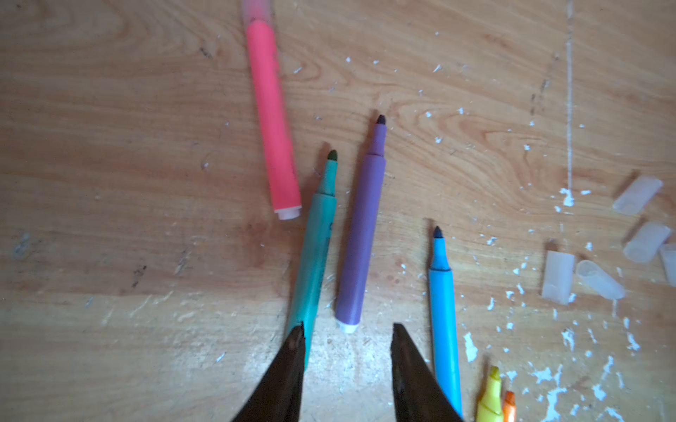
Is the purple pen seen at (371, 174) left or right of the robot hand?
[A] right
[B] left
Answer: [A] right
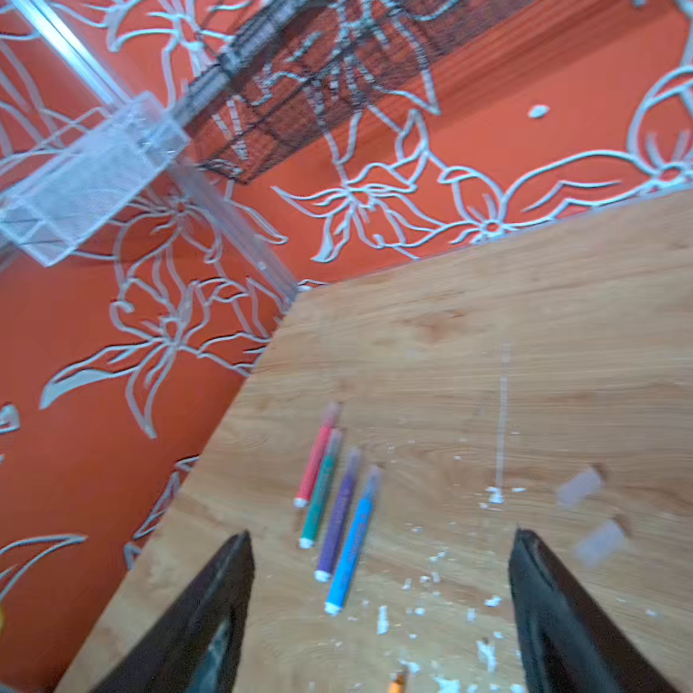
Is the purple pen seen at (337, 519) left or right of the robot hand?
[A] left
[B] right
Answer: [A] left
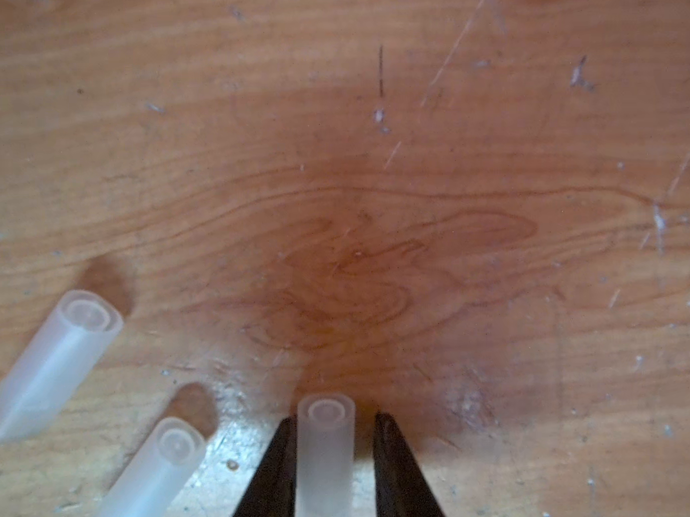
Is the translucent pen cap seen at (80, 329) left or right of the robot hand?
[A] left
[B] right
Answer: [A] left
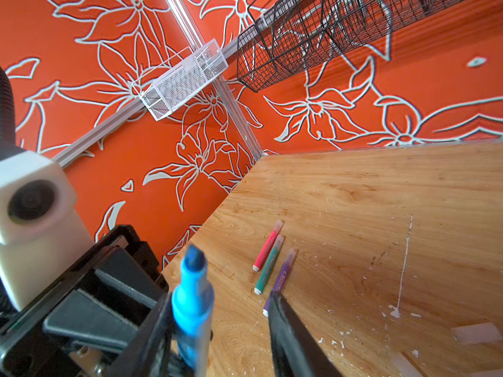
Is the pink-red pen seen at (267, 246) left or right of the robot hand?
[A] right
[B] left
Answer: [A] right
